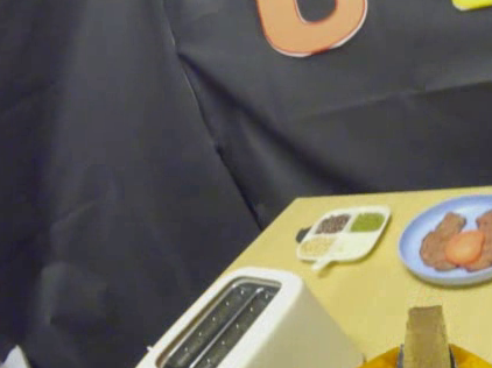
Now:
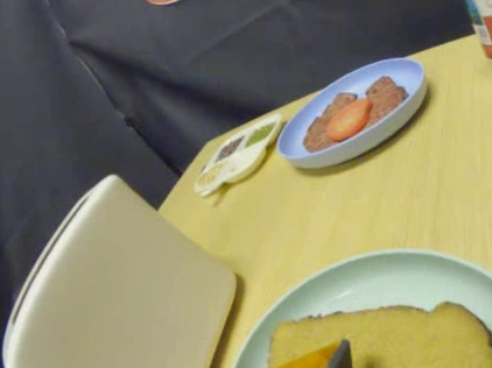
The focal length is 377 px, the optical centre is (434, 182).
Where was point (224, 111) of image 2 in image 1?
[317, 172]
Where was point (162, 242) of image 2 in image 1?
[327, 339]
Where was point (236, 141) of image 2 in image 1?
[339, 217]
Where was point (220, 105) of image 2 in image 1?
[315, 166]
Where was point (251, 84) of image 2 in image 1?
[353, 159]
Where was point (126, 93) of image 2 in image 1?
[222, 122]
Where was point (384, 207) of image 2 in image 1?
[491, 333]
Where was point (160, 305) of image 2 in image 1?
out of view
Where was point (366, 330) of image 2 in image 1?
out of view
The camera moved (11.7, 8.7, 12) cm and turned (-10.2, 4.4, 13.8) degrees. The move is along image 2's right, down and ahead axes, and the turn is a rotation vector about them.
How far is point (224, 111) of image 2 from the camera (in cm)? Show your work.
Match in image 1: (317, 172)
Lens distortion: too large to triangulate
Estimated depth ~ 78.9 cm
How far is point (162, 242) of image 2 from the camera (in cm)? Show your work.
Match in image 1: (327, 339)
Lens distortion: too large to triangulate
Estimated depth ~ 23.1 cm
